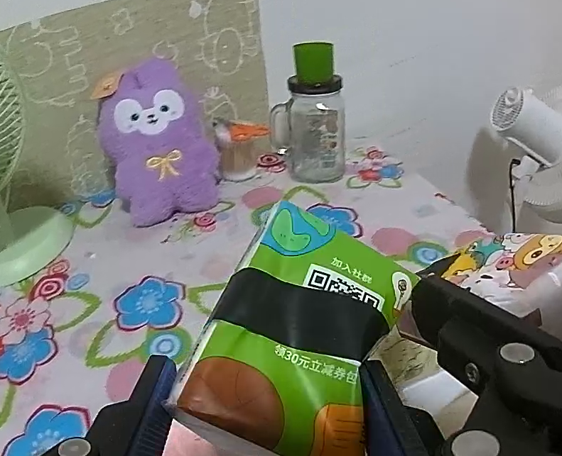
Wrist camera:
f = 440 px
Operator: depth check: the surface at (350, 86) vs the surface at (523, 408), which is farther
Robot: the surface at (350, 86)
Operator: The surface at (152, 341) — depth?
Robot: approx. 377 millimeters
Operator: From where this photo was taken, how far away is the surface at (62, 423)?
Robot: approx. 297 millimeters
Operator: Please report the distance between the lens and the surface at (112, 108).
Robot: approx. 533 millimeters
Operator: For this image, determine the depth of the surface at (474, 60).
Robot: approx. 770 millimeters
Operator: What distance is there between the surface at (112, 108) and the surface at (442, 400)?
Robot: approx. 506 millimeters
